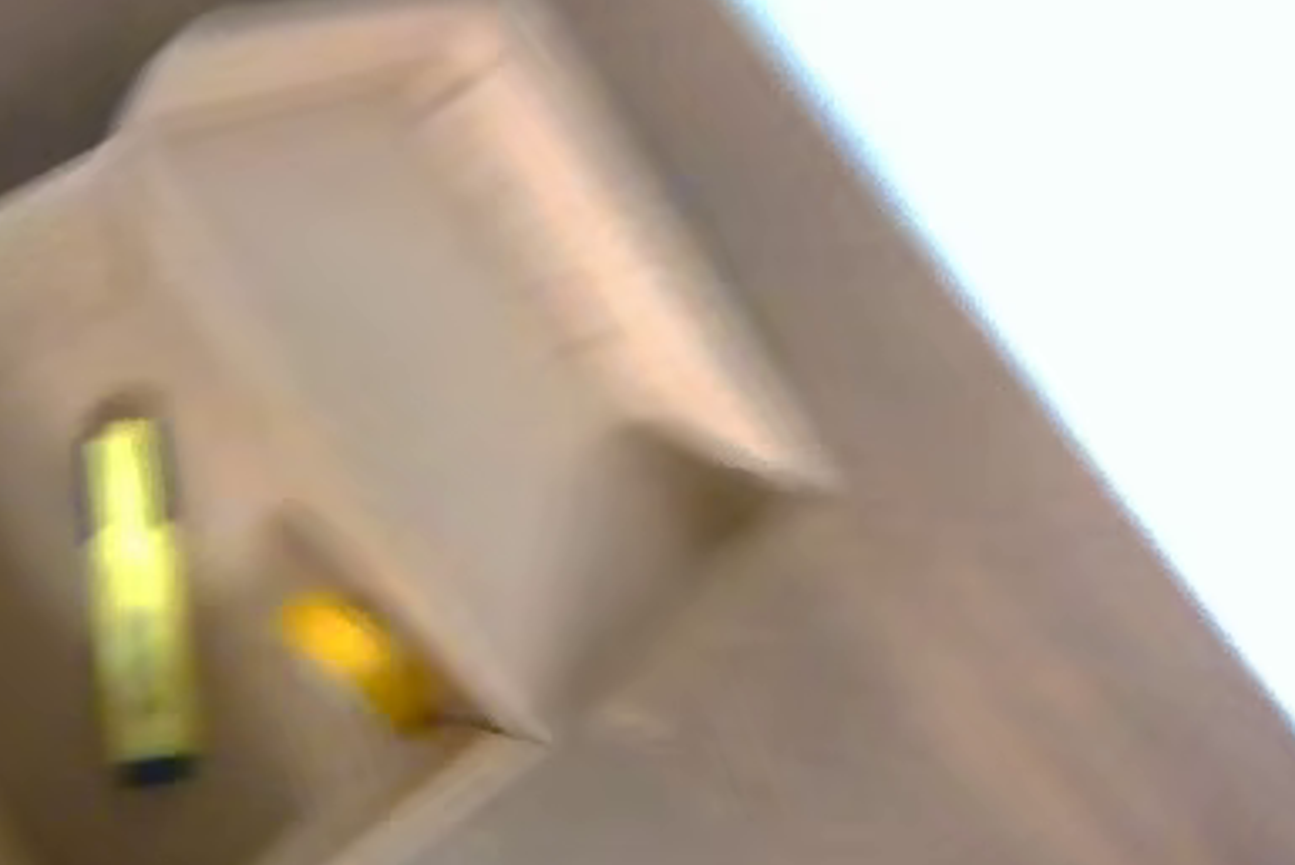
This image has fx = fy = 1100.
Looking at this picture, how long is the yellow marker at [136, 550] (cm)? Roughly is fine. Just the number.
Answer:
13
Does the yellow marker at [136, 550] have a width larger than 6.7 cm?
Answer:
no
